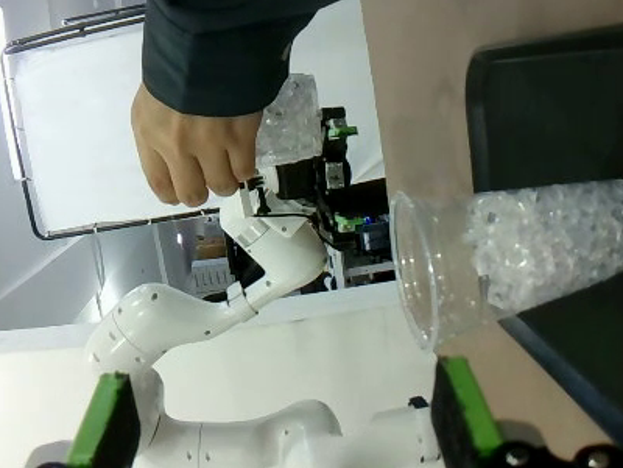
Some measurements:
does the spot at pixel [56, 16] exceed 2m in distance from the camera
True or false? -> True
Which one is more in the foreground, the spot at pixel [338, 30] or the spot at pixel [50, 359]? -> The spot at pixel [50, 359]
depth of the spot at pixel [206, 248] -> ~5.78m
camera to the spot at pixel [533, 66] distance pls -> ~0.41m
What is the depth value of the spot at pixel [237, 365]? -> ~1.91m
Range to the spot at pixel [541, 8]? -> ~0.37m
